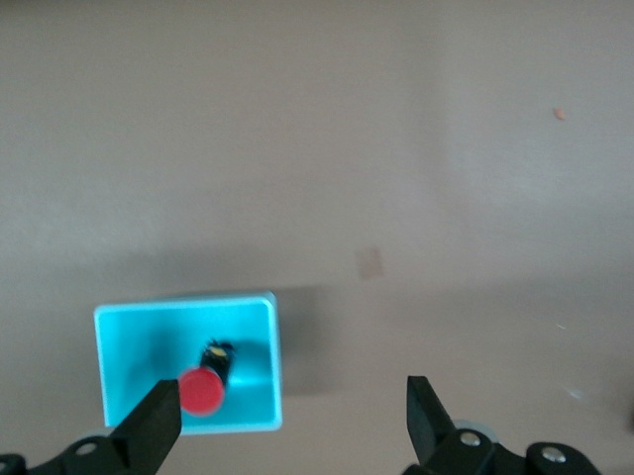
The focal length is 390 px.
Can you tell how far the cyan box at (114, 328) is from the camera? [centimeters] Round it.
32
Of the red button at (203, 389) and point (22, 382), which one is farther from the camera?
point (22, 382)
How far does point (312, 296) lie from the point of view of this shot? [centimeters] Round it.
37
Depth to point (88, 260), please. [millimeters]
371
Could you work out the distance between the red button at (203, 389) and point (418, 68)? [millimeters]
336
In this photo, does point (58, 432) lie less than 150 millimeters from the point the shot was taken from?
no
